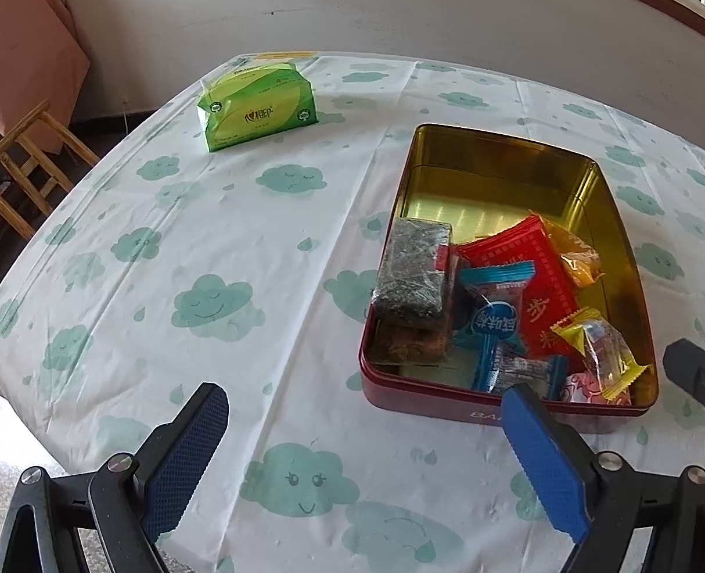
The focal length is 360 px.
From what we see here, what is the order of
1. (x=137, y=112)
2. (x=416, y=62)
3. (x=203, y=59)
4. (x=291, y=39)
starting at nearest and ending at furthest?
(x=416, y=62) → (x=291, y=39) → (x=203, y=59) → (x=137, y=112)

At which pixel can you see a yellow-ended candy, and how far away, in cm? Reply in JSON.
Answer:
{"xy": [599, 352], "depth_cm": 16.0}

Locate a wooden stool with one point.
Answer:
[24,165]

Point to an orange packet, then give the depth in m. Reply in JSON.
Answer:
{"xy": [571, 247], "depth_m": 0.207}

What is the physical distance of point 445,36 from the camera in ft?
3.114

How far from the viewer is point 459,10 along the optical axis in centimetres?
86.0

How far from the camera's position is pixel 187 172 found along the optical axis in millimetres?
358

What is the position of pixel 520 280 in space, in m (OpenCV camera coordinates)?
(0.089, -0.003, 0.176)

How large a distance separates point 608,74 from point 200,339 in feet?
4.390

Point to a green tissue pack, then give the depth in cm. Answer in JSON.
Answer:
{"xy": [256, 107], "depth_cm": 35.3}

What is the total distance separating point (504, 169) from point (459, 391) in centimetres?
23.5

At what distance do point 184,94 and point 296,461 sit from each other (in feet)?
1.973

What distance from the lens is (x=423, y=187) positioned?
311mm

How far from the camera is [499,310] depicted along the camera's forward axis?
175mm

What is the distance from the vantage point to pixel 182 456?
0.258ft

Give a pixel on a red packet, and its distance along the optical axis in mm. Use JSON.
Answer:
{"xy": [551, 292], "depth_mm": 196}

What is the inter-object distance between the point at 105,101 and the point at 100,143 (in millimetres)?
274

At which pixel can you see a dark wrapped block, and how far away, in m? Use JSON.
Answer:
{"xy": [413, 270], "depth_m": 0.183}

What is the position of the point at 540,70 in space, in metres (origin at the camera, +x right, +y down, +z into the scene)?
(0.620, -0.722, 0.911)

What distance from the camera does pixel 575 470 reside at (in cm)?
6.3

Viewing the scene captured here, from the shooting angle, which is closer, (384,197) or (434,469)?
(434,469)

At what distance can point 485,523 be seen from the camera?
15.7 cm

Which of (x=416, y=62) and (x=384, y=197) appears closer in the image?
(x=384, y=197)
